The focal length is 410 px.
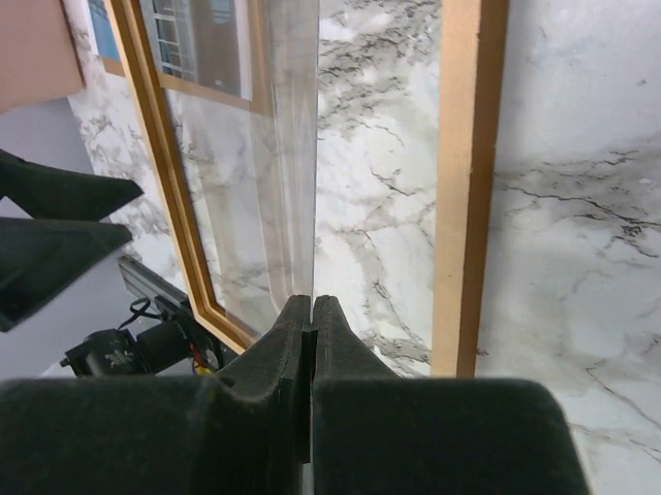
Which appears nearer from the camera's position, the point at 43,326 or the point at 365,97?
the point at 365,97

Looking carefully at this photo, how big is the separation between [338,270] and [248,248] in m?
0.118

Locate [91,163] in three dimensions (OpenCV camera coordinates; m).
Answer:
(-0.399, -0.143, 0.663)

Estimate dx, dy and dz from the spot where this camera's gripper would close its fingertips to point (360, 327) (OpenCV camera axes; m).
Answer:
(0.025, 0.034, 0.132)

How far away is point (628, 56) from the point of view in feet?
0.412

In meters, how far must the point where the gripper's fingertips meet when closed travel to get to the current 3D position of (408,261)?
0.092

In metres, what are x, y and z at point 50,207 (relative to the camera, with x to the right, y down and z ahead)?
(-0.214, -0.032, 0.302)

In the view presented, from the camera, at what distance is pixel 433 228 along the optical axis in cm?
20.5

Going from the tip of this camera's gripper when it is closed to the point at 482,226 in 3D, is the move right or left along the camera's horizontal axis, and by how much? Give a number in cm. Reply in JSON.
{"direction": "right", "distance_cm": 7.2}

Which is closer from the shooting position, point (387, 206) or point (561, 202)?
point (561, 202)

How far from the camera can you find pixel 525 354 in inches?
7.60

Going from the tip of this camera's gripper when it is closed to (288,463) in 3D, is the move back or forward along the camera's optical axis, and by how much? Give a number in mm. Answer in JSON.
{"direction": "back", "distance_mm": 86}

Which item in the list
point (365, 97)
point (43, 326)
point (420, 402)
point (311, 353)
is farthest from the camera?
point (43, 326)

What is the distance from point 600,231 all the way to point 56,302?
2.799 ft

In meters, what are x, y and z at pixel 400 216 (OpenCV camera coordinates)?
(0.036, -0.018, 0.219)

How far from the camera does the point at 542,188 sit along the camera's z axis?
0.522 ft

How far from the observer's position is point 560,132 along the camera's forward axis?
0.484 feet

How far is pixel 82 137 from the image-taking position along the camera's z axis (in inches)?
25.49

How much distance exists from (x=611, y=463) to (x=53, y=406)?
22.6 centimetres

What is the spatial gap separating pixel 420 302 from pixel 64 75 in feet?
1.786

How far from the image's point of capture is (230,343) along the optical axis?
1.455 feet

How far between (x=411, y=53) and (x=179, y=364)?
22.73 inches

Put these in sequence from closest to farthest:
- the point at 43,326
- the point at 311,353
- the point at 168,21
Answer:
the point at 311,353, the point at 168,21, the point at 43,326

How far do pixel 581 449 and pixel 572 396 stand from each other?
0.096ft

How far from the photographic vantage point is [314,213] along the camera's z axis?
0.273 m

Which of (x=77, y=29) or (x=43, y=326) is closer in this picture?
(x=77, y=29)

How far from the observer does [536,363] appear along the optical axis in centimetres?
19.0
